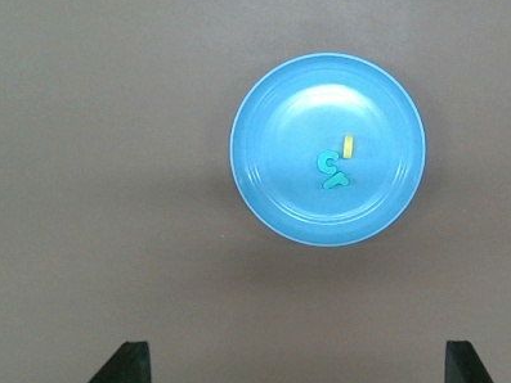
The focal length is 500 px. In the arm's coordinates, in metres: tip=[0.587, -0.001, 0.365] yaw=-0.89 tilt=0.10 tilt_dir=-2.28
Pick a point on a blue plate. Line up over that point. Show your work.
Blue plate: pixel (328, 145)
Going straight down, the gripper lands at: (314, 160)
Gap right in the picture ≈ 0.015 m
Gap up in the picture ≈ 0.015 m
Picture right, in the arm's axes = (cos(yaw), sin(yaw)) = (cos(-0.89), sin(-0.89)) = (0.629, -0.777)
Picture up, in the arm's axes = (-sin(yaw), cos(yaw)) = (0.777, 0.629)
Move = gap right × picture right + gap up × picture up = 0.015 × (0.629, -0.777) + 0.015 × (0.777, 0.629) = (0.021, -0.002) m
Target = tip + move = (0.587, -0.001) + (0.021, -0.002) = (0.608, -0.003) m
Length of the move = √(0.021² + (-0.002)²) = 0.021 m
Lined up already (within 0.02 m)? 0.021 ≥ 0.02, so no
